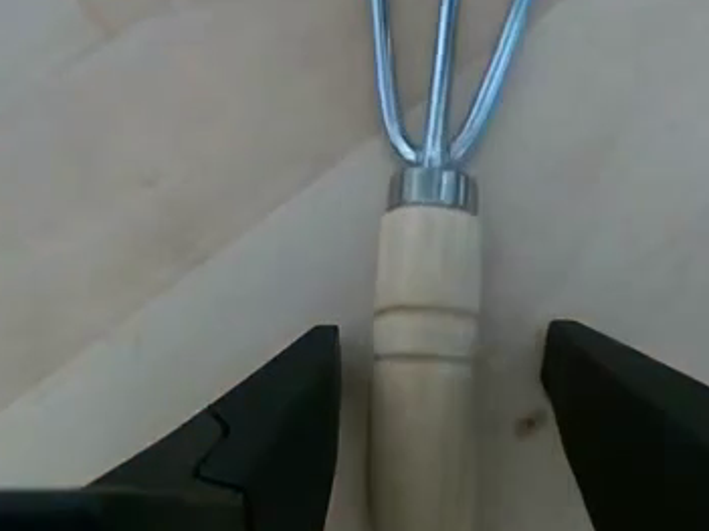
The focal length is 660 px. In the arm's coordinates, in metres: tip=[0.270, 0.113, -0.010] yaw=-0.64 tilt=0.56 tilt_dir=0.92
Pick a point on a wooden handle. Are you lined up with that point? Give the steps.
Wooden handle: at (427, 326)
Spot straight below the gripper: (439, 344)
Gap right in the picture ≈ -0.003 m
Gap up in the picture ≈ 0.002 m
Picture right, in the arm's axes = (cos(yaw), sin(yaw)) = (cos(-0.64), sin(-0.64)) = (0.802, -0.597)
Picture up, in the arm's axes = (-sin(yaw), cos(yaw)) = (0.597, 0.802)
Move = gap right × picture right + gap up × picture up = -0.003 × (0.802, -0.597) + 0.002 × (0.597, 0.802) = (-0.001, 0.003) m
Target = tip + move = (0.270, 0.113) + (-0.001, 0.003) = (0.269, 0.116) m
Distance to move = √((-0.001)² + 0.003²) = 0.003 m
Lined up (within 0.02 m)? 0.003 < 0.02, so yes
